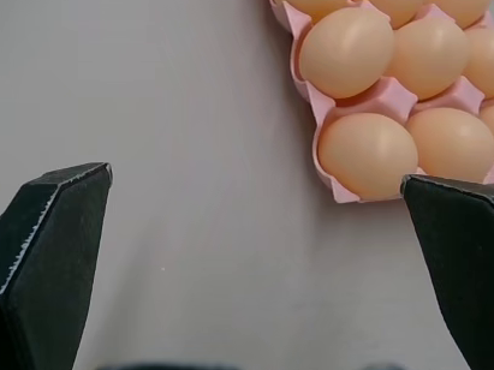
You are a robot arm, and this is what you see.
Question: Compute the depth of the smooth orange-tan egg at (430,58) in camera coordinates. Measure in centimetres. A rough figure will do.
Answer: 23 cm

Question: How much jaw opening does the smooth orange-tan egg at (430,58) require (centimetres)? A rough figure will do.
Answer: 4 cm

